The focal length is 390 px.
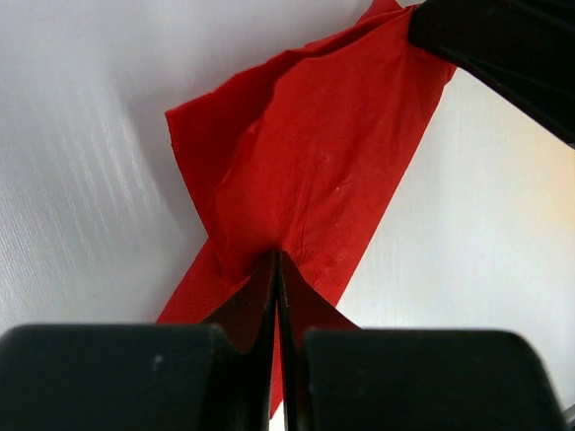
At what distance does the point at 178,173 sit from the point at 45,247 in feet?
0.163

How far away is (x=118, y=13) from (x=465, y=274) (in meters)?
0.208

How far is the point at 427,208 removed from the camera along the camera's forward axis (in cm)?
19.5

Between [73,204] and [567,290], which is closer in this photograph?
[73,204]

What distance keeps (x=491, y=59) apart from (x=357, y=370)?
0.416ft

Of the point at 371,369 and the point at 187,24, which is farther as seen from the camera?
the point at 187,24

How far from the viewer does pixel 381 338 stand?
3.4cm

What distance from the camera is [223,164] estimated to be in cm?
13.5

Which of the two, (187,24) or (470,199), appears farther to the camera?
(470,199)

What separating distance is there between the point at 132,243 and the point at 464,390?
12.7 centimetres

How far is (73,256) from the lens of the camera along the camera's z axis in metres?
0.130

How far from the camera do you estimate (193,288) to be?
0.145m

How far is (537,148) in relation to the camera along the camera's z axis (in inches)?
8.66

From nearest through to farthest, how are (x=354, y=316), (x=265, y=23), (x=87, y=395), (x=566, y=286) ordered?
(x=87, y=395) → (x=265, y=23) → (x=354, y=316) → (x=566, y=286)

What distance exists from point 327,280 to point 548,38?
0.369ft

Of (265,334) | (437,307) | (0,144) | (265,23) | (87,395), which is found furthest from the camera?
(437,307)

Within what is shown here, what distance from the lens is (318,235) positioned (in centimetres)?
15.6

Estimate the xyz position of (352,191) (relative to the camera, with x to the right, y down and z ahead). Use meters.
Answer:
(0.026, -0.010, 0.157)

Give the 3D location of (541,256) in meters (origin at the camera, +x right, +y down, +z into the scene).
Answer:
(0.163, 0.027, 0.248)

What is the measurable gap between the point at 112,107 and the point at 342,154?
3.28 inches

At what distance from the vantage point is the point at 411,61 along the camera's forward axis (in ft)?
0.498

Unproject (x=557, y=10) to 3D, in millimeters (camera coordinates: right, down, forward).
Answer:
(73, -55, 104)

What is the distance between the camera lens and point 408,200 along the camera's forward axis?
18.9 cm
